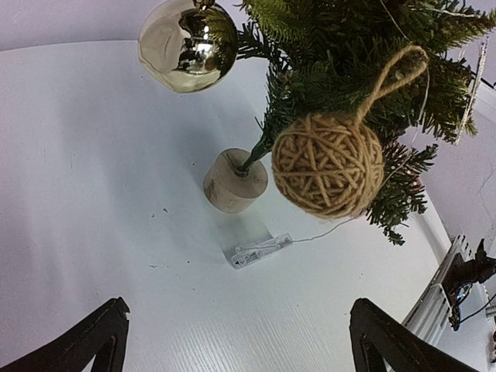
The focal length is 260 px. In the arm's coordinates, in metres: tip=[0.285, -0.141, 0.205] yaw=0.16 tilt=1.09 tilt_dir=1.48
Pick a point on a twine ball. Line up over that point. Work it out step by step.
Twine ball: at (328, 163)
Going straight down, the gripper lands at: (159, 327)
Error right in the picture ≈ 0.023 m
Error up in the picture ≈ 0.057 m
Picture right, in the arm's axes = (cos(yaw), sin(yaw)) = (cos(0.16), sin(0.16)) = (0.987, 0.159)
Picture up, in the arm's axes = (-sin(yaw), cos(yaw)) = (-0.159, 0.987)
Move = error right × picture right + error up × picture up = 0.023 × (0.987, 0.159) + 0.057 × (-0.159, 0.987) = (0.014, 0.060) m
Target = tip + move = (0.285, -0.141) + (0.014, 0.060) = (0.299, -0.081) m
Distance to move = √(0.014² + 0.060²) = 0.062 m
Lined up to begin with (within 0.02 m)? 0.062 ≥ 0.02, so no
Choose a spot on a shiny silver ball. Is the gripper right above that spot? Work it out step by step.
Shiny silver ball: at (188, 36)
Going straight down, the gripper lands at: (159, 327)
Error right in the picture ≈ -0.044 m, after correcting for the viewing angle (in raw pixels, the point is right of the landing spot)
Error up in the picture ≈ 0.116 m
Picture right, in the arm's axes = (cos(yaw), sin(yaw)) = (cos(0.16), sin(0.16)) = (0.987, 0.159)
Picture up, in the arm's axes = (-sin(yaw), cos(yaw)) = (-0.159, 0.987)
Move = error right × picture right + error up × picture up = -0.044 × (0.987, 0.159) + 0.116 × (-0.159, 0.987) = (-0.062, 0.107) m
Target = tip + move = (0.285, -0.141) + (-0.062, 0.107) = (0.223, -0.034) m
Distance to move = √((-0.062)² + 0.107²) = 0.124 m
Lined up (within 0.02 m)? 0.124 ≥ 0.02, so no
